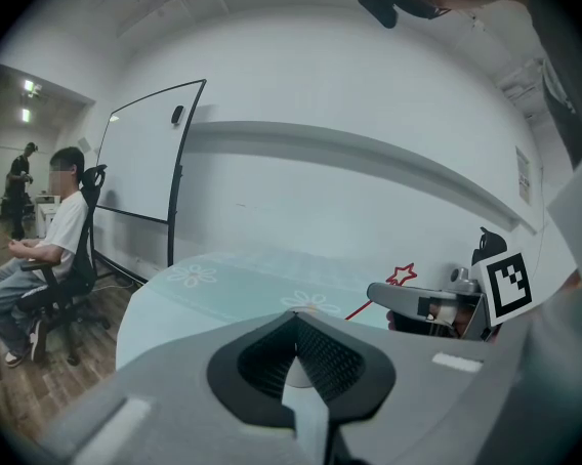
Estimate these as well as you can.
distance from camera to the black stand at <171, 223>? (in cm)
~75.1cm

What's the range from the camera to the point at <340, 133>? (in cm)
~78.5cm

Need depth of the point at <404, 295> from the camera. (in cm)
~14.0cm

distance from camera to the point at <310, 220>? (in cm)
~98.3cm

Say whether the point at <226, 234> is located less than 70cm from the camera that shot this. Reply YES or NO.
NO

Looking at this photo, what's the depth of the point at <272, 100>? (in cm)
~78.0cm

